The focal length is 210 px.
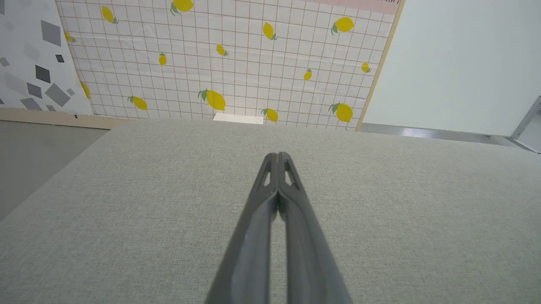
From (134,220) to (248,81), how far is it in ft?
2.46

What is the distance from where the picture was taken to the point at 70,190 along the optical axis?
0.832 feet

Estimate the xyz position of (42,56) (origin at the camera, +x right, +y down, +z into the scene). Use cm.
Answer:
(-94.6, -36.5, 80.3)

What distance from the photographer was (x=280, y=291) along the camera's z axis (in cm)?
17.5

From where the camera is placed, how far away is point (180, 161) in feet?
1.02

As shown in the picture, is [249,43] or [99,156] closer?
[99,156]

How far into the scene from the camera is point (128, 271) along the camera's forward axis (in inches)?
6.99

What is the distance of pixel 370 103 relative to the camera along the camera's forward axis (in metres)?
1.11

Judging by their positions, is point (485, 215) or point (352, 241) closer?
point (352, 241)

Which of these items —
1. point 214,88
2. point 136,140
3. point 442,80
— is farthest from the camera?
point 442,80

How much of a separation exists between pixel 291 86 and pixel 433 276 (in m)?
0.80

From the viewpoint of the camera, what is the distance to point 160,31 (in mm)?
768

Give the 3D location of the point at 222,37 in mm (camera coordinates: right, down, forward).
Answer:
(-179, -411, 784)

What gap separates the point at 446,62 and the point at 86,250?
143.2cm

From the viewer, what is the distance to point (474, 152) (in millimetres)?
440

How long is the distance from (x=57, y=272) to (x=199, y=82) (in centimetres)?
81.4

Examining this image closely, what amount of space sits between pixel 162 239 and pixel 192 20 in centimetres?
79.8

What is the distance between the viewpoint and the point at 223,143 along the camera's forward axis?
0.36m

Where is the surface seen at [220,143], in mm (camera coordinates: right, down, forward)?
(-86, -1, 361)

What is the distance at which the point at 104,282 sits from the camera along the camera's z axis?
0.17 metres

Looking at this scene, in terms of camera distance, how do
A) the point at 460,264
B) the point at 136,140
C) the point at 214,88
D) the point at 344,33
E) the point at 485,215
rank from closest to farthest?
1. the point at 460,264
2. the point at 485,215
3. the point at 136,140
4. the point at 344,33
5. the point at 214,88

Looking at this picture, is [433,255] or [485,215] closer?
[433,255]

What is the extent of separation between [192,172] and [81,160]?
185mm
